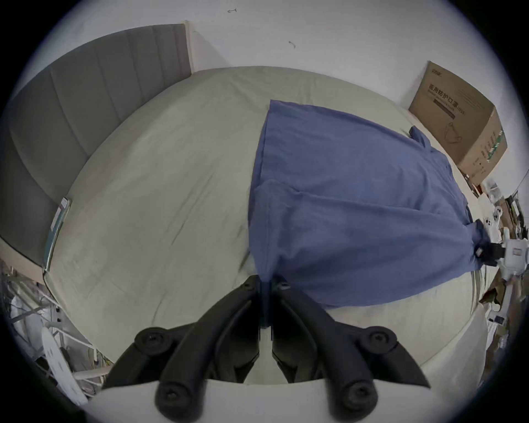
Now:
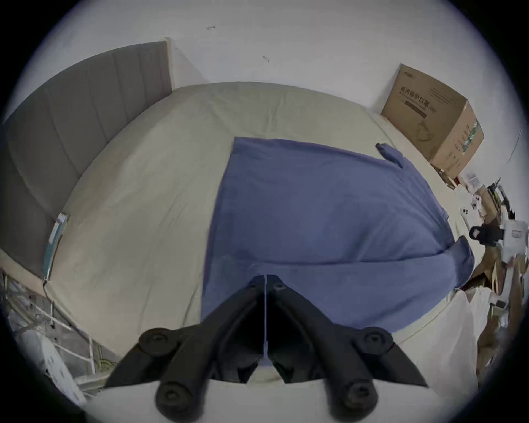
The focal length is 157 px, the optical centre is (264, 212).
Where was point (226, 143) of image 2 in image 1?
[257, 119]
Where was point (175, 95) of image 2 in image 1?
[195, 77]
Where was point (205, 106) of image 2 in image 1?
[229, 84]
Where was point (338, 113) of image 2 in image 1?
[370, 102]
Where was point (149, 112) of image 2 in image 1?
[167, 92]
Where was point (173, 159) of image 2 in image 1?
[194, 134]
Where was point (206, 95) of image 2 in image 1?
[229, 76]
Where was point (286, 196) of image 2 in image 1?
[333, 181]
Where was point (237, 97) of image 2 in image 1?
[263, 78]
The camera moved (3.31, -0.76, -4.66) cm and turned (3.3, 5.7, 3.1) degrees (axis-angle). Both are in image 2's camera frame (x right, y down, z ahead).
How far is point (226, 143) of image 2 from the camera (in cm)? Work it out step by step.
In image 1: (257, 119)
Lens distortion: too large to triangulate
Depth by eye ~ 31.2 cm
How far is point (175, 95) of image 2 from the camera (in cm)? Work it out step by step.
In image 1: (195, 77)
Lens distortion: too large to triangulate
Depth by eye ~ 56.0 cm
